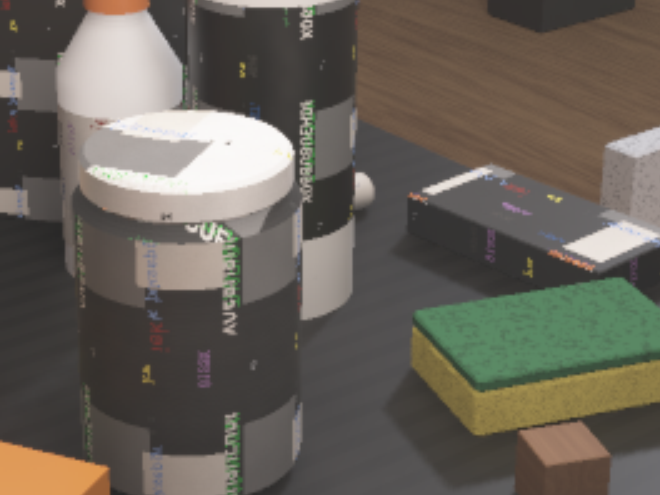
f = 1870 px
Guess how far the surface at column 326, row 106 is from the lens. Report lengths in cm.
The camera's distance to the surface at column 326, row 106 comes out to 82.3 centimeters.

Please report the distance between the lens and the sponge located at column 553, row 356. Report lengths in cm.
The depth of the sponge located at column 553, row 356 is 77.4 centimeters.

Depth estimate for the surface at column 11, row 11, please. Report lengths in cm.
The surface at column 11, row 11 has a depth from the camera of 91.2 centimeters.

